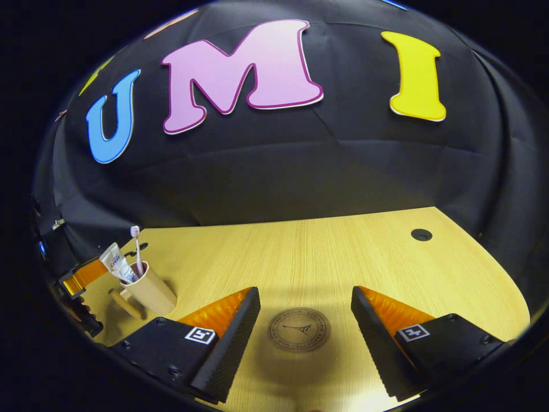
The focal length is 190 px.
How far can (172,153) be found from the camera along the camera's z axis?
0.39 m

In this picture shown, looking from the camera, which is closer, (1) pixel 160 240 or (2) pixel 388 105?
(2) pixel 388 105

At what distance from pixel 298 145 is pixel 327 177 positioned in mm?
110

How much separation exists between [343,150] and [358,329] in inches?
14.99

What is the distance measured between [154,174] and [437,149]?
0.76 metres

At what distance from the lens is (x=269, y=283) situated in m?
0.31

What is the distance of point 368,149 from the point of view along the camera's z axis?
348 millimetres

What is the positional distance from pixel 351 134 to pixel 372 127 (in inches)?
1.99

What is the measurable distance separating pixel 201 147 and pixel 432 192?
622 mm

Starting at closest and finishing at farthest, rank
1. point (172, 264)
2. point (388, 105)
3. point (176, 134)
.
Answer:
point (388, 105) → point (176, 134) → point (172, 264)

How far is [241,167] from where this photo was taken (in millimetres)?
413

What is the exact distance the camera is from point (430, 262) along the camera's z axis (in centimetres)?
23.7

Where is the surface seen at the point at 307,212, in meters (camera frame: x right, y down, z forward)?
(0.089, 0.018, 0.484)

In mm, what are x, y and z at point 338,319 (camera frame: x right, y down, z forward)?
(87, 187, 206)

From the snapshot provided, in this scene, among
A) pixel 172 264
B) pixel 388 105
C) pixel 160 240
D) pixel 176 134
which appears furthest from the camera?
pixel 160 240

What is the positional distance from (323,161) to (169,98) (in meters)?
0.41

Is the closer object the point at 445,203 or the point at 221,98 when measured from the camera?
the point at 221,98

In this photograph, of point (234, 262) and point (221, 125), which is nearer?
point (221, 125)

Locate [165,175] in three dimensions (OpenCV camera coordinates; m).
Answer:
(-0.308, -0.096, 0.443)

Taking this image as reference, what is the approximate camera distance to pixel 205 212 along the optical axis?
52.6 cm

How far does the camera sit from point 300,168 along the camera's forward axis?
15.77 inches

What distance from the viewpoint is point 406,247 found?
0.30m

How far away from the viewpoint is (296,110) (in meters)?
0.32
